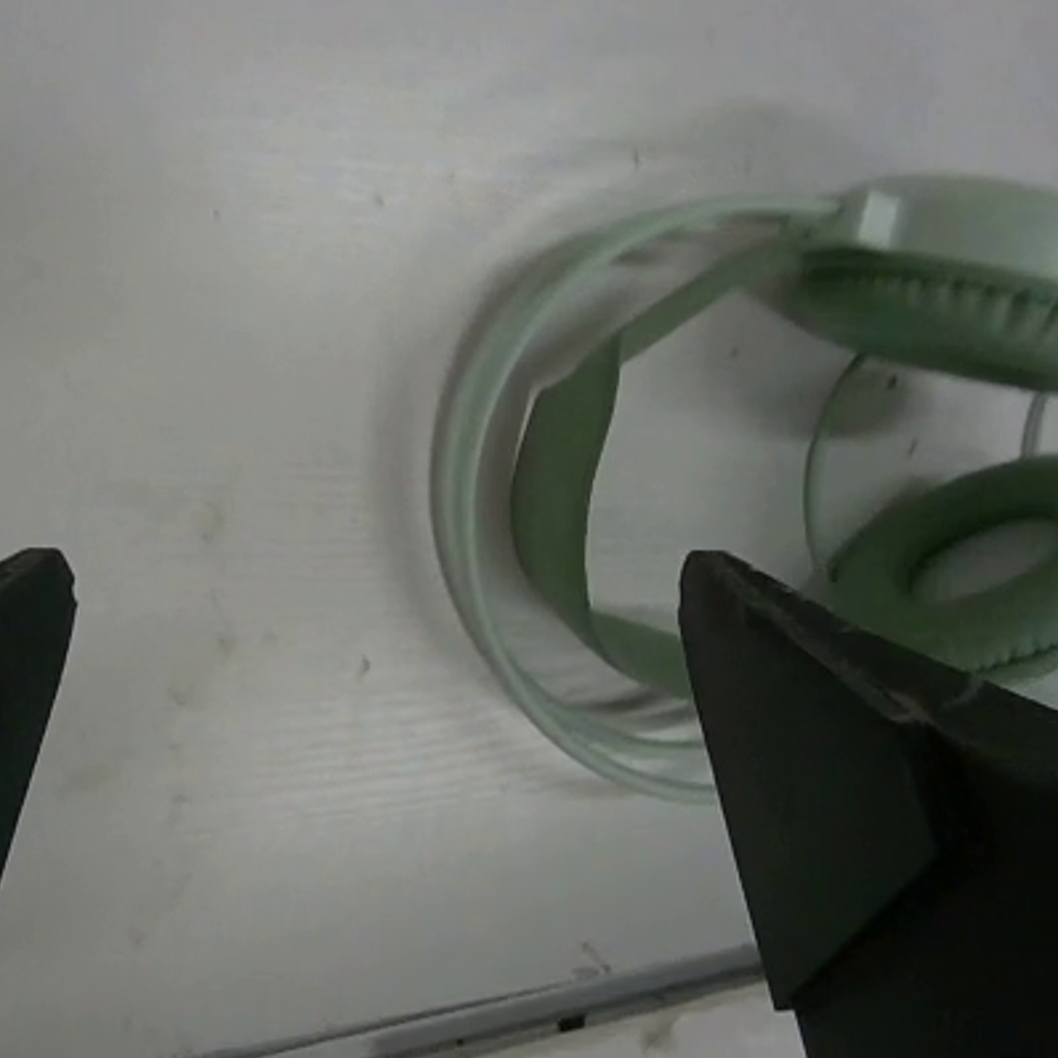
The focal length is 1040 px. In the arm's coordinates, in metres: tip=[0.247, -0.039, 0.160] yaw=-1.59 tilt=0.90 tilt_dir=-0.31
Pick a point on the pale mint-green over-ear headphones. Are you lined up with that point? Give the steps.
Pale mint-green over-ear headphones: at (998, 283)
Going straight down, the gripper lands at: (224, 498)
Offset right in the image ≈ 0.199 m
Offset up in the image ≈ 0.058 m
Image right, in the arm's axes = (cos(yaw), sin(yaw)) = (cos(-1.59), sin(-1.59)) = (-0.019, -1.000)
Image up, in the arm's axes = (-sin(yaw), cos(yaw)) = (1.000, -0.019)
Move = offset right * image right + offset up * image up = 0.199 * (-0.019, -1.000) + 0.058 * (1.000, -0.019) = (0.054, -0.200) m
Goal = tip + move = (0.247, -0.039) + (0.054, -0.200) = (0.301, -0.239) m
Distance to move = sqrt(0.054^2 + (-0.200)^2) = 0.207 m
Lined up (within 0.02 m)? 0.207 >= 0.02, so no
